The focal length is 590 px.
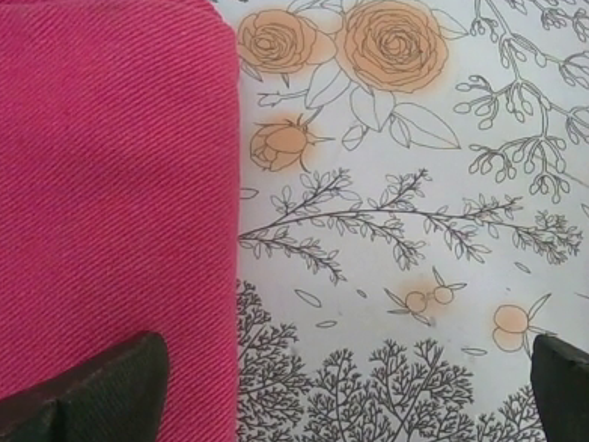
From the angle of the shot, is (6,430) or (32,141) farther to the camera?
(32,141)

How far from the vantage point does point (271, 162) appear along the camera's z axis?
0.195 m

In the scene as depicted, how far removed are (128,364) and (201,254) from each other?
0.151 ft

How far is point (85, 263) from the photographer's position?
0.154m

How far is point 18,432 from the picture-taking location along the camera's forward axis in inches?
3.31

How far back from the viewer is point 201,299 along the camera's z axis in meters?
0.162

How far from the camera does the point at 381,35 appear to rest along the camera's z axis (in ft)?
0.700

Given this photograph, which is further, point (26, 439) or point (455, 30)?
point (455, 30)

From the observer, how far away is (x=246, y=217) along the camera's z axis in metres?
0.188

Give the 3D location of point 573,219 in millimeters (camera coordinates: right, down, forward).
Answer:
(93, -1, 190)

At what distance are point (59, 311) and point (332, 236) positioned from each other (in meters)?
0.081

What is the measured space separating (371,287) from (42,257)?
0.301ft

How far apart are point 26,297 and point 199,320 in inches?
1.68

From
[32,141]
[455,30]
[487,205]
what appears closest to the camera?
[32,141]

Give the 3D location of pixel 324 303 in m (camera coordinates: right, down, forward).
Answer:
(0.009, 0.025, 0.178)

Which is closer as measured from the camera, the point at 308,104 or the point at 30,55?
the point at 30,55

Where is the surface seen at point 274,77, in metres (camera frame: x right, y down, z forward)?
(-0.006, -0.048, 0.205)

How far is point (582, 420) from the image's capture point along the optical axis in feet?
0.357

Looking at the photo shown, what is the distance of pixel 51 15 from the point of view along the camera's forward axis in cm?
16.8

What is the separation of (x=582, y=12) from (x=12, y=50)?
0.194 meters

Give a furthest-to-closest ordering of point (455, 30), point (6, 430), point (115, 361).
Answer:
point (455, 30) > point (115, 361) > point (6, 430)

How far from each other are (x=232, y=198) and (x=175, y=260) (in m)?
0.025

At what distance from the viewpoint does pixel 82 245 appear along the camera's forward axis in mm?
156
